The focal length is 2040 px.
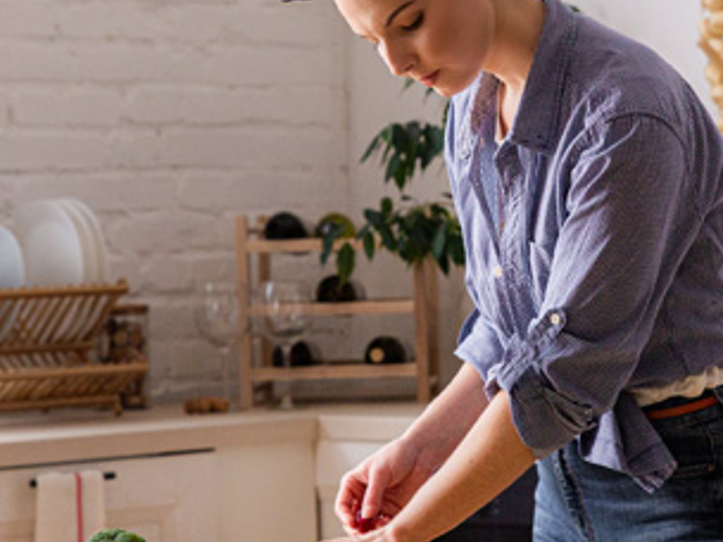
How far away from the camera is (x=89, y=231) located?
4.14 metres

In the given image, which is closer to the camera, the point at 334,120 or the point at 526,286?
the point at 526,286

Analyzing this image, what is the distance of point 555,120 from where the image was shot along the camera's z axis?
215 cm

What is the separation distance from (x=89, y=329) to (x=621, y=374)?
7.34 ft

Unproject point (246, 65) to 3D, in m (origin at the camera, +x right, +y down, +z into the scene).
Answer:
(-0.26, -0.47, 4.68)

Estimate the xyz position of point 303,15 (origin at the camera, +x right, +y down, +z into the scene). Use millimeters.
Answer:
(-136, -599, 4804)

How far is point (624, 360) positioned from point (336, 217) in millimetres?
2363

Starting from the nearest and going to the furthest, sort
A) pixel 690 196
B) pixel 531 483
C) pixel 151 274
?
pixel 690 196
pixel 531 483
pixel 151 274

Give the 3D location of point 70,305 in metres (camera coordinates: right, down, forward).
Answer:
(-0.57, 0.07, 4.05)

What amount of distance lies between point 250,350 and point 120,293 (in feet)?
1.26

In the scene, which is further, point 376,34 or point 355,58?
point 355,58

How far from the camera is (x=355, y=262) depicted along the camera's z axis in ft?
14.5

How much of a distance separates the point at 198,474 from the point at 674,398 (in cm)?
188

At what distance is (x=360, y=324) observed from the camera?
4.74 metres

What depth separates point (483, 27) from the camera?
216cm

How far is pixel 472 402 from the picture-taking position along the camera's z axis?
7.65 ft

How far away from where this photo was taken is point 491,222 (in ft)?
7.58

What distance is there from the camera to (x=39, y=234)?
419 cm

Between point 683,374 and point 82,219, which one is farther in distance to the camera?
point 82,219

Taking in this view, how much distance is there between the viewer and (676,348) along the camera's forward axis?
2156 millimetres

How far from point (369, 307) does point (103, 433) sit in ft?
2.34

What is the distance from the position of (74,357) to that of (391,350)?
66cm

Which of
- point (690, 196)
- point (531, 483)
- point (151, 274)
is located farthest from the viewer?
point (151, 274)
